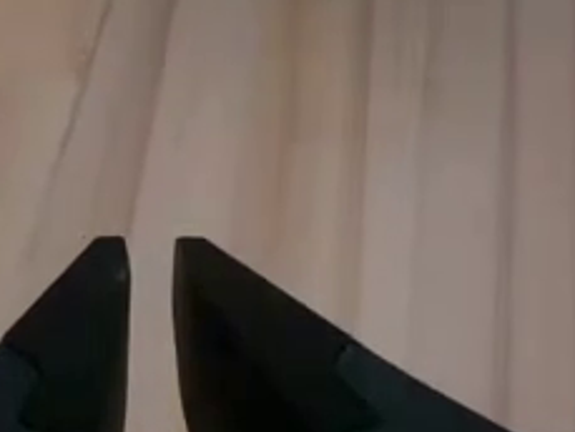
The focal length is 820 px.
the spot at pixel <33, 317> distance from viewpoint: 8cm
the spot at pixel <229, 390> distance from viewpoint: 8cm
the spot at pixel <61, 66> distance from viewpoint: 22cm
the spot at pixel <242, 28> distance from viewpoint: 23cm
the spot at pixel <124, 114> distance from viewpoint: 22cm
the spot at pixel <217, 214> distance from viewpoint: 21cm
